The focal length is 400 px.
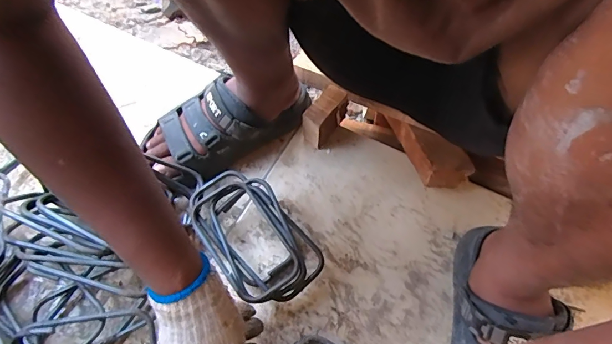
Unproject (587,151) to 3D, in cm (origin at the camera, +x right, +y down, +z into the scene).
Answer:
(12.3, -0.9, 17.4)

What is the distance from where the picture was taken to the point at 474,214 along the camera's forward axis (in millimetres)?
546

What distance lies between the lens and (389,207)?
54.4cm

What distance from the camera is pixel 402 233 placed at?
526 mm

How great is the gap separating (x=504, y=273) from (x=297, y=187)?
277 millimetres

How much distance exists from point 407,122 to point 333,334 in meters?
0.31

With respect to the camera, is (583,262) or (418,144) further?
(418,144)

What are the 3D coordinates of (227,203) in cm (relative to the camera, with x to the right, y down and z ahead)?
(-10.0, 4.0, 50.7)

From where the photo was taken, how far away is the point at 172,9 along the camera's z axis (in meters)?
0.88

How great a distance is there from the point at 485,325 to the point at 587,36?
0.32 m

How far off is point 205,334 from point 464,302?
0.27 metres

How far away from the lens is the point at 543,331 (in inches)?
15.04

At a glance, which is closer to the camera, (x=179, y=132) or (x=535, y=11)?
(x=535, y=11)

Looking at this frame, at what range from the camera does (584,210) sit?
207mm

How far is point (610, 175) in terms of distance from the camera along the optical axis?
0.18m

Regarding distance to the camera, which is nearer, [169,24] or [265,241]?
[265,241]

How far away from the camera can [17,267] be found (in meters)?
0.48

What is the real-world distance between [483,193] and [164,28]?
709 millimetres

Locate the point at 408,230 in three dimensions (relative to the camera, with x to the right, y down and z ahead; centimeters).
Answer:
(13.5, 7.7, 52.8)

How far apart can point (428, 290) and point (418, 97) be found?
23.3 cm

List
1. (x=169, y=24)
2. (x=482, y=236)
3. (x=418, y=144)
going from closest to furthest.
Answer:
(x=482, y=236) < (x=418, y=144) < (x=169, y=24)

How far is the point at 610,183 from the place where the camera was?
0.589ft

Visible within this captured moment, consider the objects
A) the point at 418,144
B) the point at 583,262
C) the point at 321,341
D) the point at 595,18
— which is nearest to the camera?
the point at 595,18
